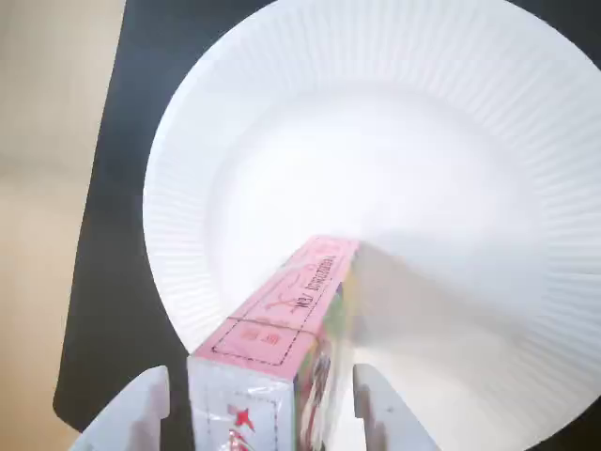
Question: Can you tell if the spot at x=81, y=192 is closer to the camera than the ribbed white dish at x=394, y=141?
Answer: no

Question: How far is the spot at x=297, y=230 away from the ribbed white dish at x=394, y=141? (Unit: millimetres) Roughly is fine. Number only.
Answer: 47

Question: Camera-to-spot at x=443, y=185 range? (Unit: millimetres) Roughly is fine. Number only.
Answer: 161

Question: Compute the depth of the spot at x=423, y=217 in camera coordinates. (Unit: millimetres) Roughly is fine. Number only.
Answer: 166

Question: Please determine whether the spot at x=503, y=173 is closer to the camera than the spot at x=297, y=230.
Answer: yes

